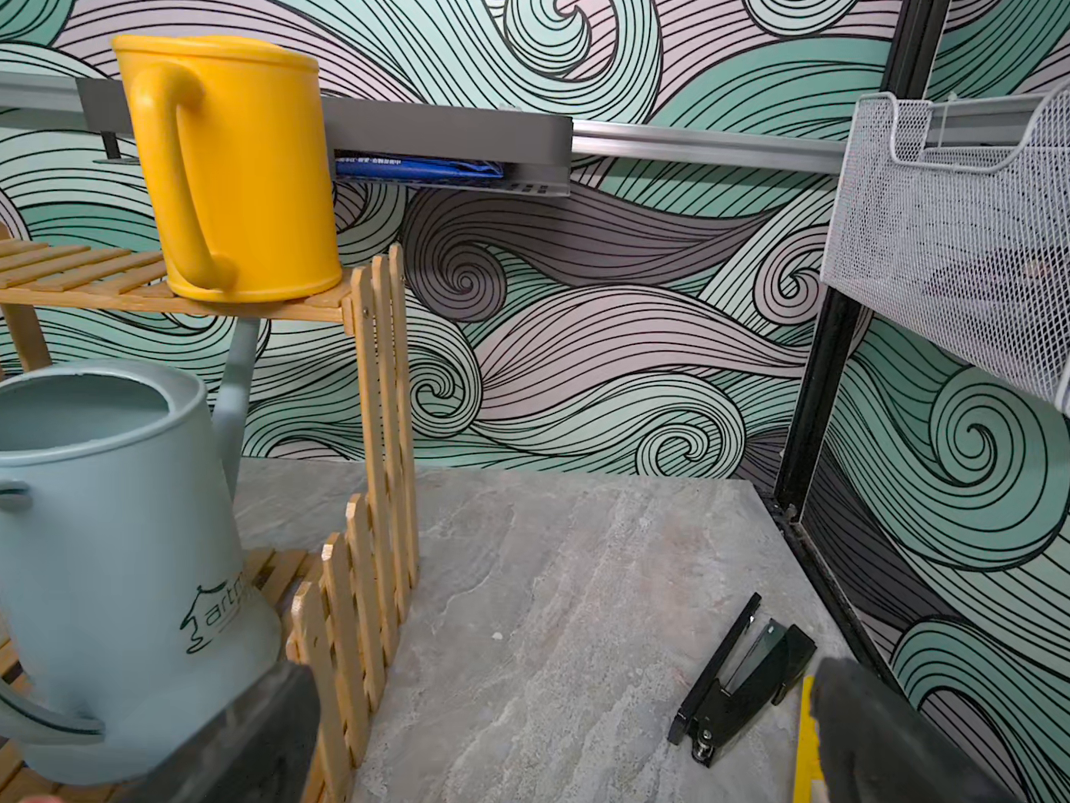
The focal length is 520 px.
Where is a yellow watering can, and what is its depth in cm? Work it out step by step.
Location: (225, 96)
Edges: (145, 174), (327, 152)
Span in the image = √((327 − 145)² + (174 − 152)²) = 183 px
Physical span ≈ 9.3 cm
Distance from the camera = focal length × physical span ÷ span in the image = 520 × 9.3 ÷ 183 = 26.4 cm
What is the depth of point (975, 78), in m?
0.465
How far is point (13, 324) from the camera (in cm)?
38.6
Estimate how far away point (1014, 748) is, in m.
0.386
